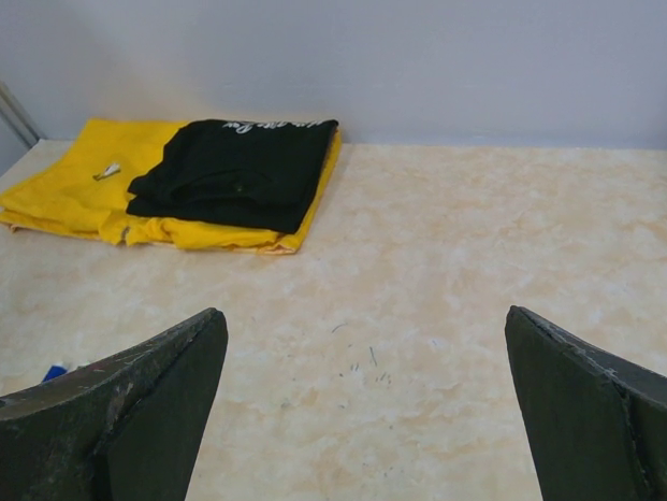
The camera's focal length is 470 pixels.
Measured in 3D, the distance from the spot at 16,408 to the spot at 2,285 is 724 millimetres.
The spot at 497,271 sits 531 millimetres from the camera.
Measured in 3D, the distance from the spot at 284,481 to the spot at 497,271 is 319 millimetres.
The spot at 16,408 appears at a camera distance of 75 millimetres.
